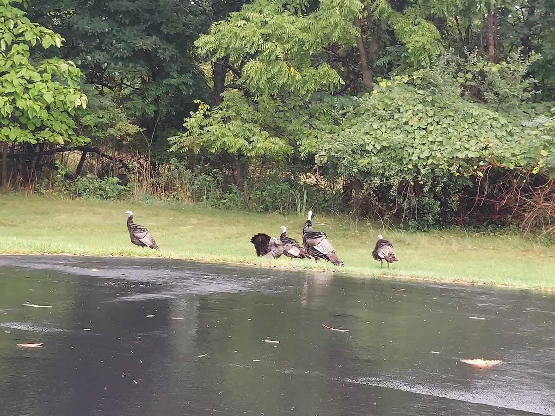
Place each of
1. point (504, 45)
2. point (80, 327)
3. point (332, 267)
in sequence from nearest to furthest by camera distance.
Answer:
point (80, 327)
point (332, 267)
point (504, 45)

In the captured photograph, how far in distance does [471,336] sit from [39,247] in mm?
8277

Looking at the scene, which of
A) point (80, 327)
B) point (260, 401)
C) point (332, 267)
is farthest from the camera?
point (332, 267)

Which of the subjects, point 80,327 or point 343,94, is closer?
point 80,327

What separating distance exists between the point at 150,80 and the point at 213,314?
18.5 metres

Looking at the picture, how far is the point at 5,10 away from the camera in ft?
64.5

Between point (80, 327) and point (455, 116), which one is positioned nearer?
point (80, 327)

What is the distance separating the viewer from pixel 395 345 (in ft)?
22.4

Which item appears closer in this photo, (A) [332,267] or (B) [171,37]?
(A) [332,267]

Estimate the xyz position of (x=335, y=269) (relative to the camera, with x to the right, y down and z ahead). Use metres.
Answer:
(1.02, 1.09, 12.34)

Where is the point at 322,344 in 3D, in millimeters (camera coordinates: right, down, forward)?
(433, 1312, 6715)

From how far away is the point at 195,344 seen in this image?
21.3 feet

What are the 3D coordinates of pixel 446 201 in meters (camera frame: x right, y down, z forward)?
(5.11, -0.20, 21.14)

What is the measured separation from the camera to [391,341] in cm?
701

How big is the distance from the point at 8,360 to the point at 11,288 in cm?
317

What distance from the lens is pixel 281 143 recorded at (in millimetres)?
20750

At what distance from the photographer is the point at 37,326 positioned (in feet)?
22.2

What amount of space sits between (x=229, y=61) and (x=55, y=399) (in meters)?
19.2

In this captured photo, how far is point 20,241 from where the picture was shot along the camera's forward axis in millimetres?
13727

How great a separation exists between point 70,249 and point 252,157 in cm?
1108

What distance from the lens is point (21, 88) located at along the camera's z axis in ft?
62.0

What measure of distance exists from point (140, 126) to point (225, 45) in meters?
7.45

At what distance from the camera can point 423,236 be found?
19.5 metres
